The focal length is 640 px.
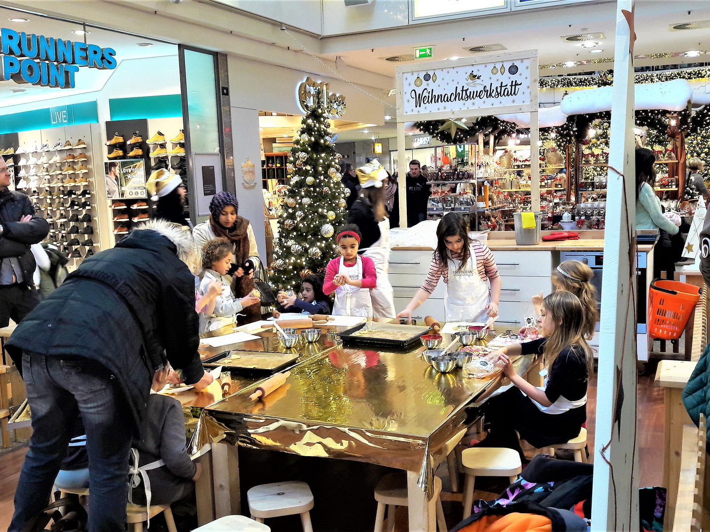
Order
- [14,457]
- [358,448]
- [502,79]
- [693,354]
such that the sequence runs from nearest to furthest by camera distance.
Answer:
[358,448]
[693,354]
[14,457]
[502,79]

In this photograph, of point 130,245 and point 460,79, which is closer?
point 130,245

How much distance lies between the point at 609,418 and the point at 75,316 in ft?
6.13

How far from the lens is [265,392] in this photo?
2.60 m

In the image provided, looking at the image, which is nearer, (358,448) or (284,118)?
(358,448)

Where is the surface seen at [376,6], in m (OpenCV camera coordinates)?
(0.29, -3.50, 8.67)

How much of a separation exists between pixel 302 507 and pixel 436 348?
1071 millimetres

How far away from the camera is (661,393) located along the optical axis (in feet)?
15.6

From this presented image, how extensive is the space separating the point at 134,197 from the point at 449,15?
4929mm

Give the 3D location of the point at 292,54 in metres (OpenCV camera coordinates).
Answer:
(-0.91, -3.04, 9.25)

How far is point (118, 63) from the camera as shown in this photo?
28.1 ft

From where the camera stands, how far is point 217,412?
2.46 metres

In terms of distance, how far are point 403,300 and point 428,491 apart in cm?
451

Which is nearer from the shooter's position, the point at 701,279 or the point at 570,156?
the point at 701,279

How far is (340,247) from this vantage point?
4.76 meters

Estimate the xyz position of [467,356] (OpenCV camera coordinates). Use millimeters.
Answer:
(518, 418, 2981)

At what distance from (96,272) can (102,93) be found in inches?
301

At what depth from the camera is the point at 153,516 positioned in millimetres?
2765

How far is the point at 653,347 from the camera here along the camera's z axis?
6.01 meters

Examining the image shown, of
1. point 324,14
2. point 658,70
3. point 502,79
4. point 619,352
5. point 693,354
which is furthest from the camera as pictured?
point 658,70

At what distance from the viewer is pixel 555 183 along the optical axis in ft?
45.4

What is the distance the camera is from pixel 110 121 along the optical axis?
8.96 meters

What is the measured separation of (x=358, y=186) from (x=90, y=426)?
7667mm
